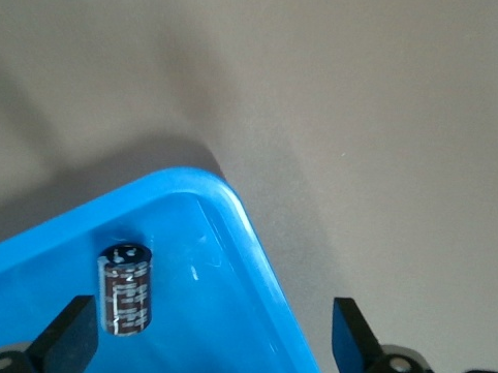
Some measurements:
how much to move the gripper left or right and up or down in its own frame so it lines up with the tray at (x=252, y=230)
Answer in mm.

It's 17mm to the right and 21mm up in the gripper's frame.

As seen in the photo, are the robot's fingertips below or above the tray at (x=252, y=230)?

The robot's fingertips appear below the tray at (x=252, y=230) in the photo.

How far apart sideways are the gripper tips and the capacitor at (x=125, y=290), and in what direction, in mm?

Should be 54mm to the left.

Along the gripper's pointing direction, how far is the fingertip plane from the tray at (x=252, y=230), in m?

0.064m along the approach axis.

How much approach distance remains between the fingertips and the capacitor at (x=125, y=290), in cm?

I'd say 6.0cm.

